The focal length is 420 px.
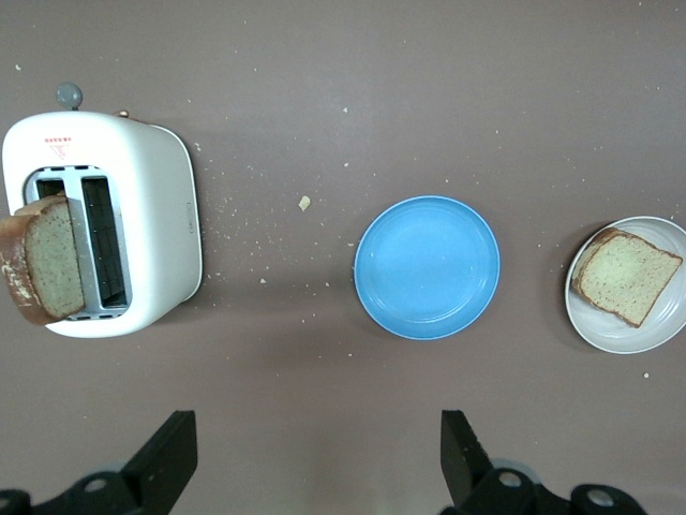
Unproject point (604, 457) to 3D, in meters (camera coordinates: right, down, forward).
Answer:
(0.408, 0.309, 0.653)

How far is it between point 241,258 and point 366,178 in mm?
201

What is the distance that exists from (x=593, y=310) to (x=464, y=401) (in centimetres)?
22.9

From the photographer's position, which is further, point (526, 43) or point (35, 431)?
point (35, 431)

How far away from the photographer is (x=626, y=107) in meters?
0.557

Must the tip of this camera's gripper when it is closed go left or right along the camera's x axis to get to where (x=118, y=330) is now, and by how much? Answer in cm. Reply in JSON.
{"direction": "left", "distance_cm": 22.1}

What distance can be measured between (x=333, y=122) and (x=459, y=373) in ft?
1.316

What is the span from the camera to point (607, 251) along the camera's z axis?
1.821ft

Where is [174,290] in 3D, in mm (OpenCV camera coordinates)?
(-195, 31, 469)

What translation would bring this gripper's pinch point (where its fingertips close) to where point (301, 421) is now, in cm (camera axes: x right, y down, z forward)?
(-5.7, 17.5, 45.6)

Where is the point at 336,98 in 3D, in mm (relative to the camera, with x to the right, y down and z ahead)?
(-14, -214, 539)

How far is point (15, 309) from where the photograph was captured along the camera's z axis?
571mm

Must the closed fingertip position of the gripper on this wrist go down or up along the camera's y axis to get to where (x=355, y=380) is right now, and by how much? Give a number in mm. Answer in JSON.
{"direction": "down", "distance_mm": 111}

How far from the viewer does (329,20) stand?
52.2 centimetres

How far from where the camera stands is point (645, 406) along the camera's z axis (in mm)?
639

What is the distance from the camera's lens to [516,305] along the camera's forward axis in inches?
23.69

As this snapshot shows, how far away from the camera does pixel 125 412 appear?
60.7 cm

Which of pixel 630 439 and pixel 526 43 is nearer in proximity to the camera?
pixel 526 43

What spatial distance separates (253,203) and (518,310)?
406 mm

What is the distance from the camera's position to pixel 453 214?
0.563 metres

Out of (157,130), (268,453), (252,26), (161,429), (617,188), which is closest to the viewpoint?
(161,429)

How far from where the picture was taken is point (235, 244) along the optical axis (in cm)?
56.8

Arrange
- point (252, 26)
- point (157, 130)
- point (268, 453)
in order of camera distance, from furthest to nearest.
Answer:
point (268, 453) → point (252, 26) → point (157, 130)

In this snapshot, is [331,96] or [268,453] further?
[268,453]

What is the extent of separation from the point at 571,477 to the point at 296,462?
0.439 m

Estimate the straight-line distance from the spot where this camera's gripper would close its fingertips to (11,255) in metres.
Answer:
0.312

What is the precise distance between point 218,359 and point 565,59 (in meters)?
0.627
